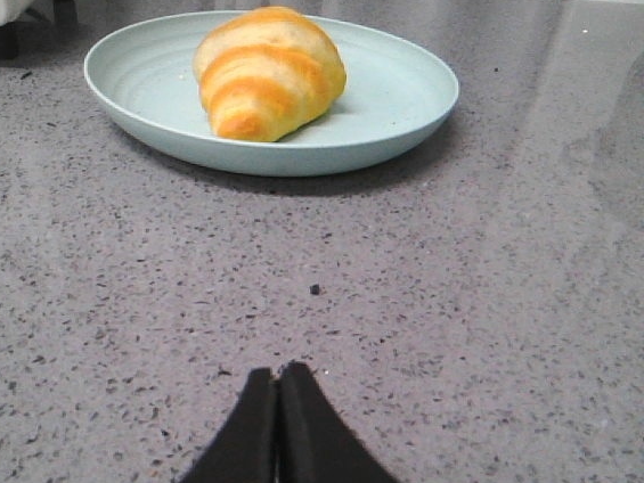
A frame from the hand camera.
Input: How far ahead, along the approach direction, is the bread located at (x=268, y=71) from the gripper fingers, in inches? Just the number.
Output: 7.6
Input: how far in front of the tool tip is the pale blue plate located at (x=393, y=108), along the approach
Measure in inches. Just the number.
Output: 9.4
Input: Quick one: lateral offset from the jaws to the pale blue plate located at (x=393, y=108), in inches? Just the number. Count left as positive.
Output: -2.7
Input: In the image from the wrist camera, what shift lines the gripper up on the bread located at (x=268, y=71), in inches? Just the number. Count left and up as positive.
Output: +0.2, +2.3
Input: Looking through the gripper camera, what's the vertical distance between the gripper's aim line and the pale blue plate located at (x=393, y=108), in inches? Just the number. Positive means up.
Output: +1.4
